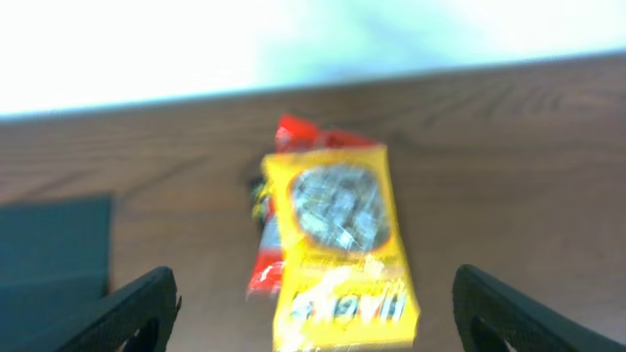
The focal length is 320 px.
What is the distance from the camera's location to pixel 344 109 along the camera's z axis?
0.36 m

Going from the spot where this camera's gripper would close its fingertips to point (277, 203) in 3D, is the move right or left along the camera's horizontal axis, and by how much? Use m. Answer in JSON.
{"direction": "left", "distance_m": 0.028}

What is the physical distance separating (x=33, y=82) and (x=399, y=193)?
1.210ft

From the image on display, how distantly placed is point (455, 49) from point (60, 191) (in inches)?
17.53

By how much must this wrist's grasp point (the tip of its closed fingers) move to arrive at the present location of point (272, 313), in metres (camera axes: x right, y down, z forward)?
(-0.035, 0.094, 0.198)

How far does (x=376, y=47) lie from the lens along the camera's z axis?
330 mm

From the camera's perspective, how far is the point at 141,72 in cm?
30.6

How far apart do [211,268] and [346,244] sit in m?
0.14

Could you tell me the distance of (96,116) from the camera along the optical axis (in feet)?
1.12

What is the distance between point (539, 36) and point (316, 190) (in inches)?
12.62

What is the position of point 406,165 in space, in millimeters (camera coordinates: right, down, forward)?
(104, -9, 342)

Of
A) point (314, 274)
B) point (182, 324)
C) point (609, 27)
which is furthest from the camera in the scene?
point (609, 27)

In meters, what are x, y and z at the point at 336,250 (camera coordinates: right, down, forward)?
(0.022, 0.062, 0.257)

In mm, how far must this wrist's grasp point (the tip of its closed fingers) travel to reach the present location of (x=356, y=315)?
176

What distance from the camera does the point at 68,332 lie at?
61mm

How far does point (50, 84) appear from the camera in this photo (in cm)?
29.9

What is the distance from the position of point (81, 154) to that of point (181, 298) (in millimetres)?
185

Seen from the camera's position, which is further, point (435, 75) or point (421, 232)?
point (435, 75)

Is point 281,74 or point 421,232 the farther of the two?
point 281,74

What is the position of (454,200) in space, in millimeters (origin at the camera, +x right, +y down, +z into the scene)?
(152, 28, 333)

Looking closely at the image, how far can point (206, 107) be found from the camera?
35.2 cm

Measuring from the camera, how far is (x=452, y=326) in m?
0.30

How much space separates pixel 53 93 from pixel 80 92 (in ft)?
0.08

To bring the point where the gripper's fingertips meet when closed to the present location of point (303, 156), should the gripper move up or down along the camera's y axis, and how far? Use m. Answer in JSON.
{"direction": "up", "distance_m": 0.050}

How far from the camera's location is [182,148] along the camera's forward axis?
1.105 feet

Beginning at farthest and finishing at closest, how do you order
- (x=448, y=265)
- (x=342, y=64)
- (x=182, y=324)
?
(x=342, y=64) > (x=448, y=265) > (x=182, y=324)

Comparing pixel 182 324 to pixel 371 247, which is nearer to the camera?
pixel 371 247
